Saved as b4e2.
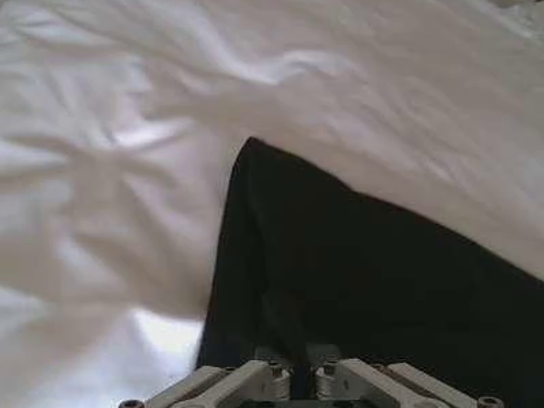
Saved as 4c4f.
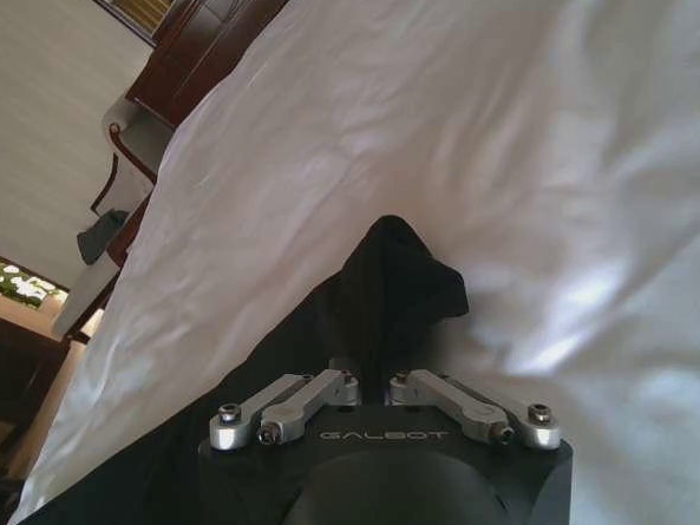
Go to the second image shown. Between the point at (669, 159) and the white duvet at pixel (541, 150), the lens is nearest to the point at (669, 159).
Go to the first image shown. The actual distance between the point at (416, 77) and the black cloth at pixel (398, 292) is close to 417 millimetres.
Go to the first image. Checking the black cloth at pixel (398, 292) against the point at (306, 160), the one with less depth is the black cloth at pixel (398, 292).
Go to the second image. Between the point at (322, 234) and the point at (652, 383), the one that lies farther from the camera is the point at (322, 234).
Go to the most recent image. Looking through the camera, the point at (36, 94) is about 3150 millimetres away.
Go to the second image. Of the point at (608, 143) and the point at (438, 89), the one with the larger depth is the point at (438, 89).
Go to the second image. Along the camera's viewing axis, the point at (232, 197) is 624 millimetres out.
